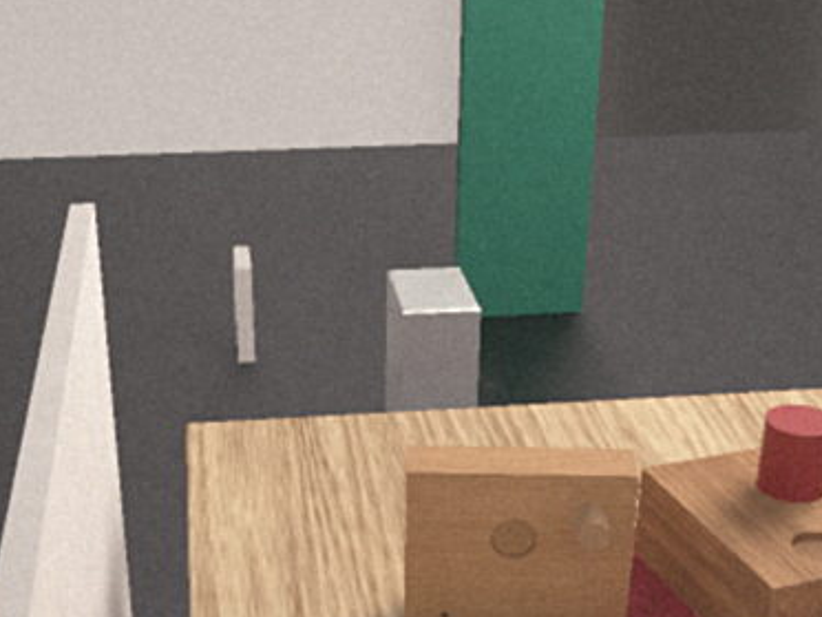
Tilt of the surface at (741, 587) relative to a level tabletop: 90 deg
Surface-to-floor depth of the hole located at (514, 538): 0.007 m
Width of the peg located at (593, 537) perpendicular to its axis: 0.022 m
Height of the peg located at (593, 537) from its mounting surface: 0.029 m
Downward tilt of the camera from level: 22 deg
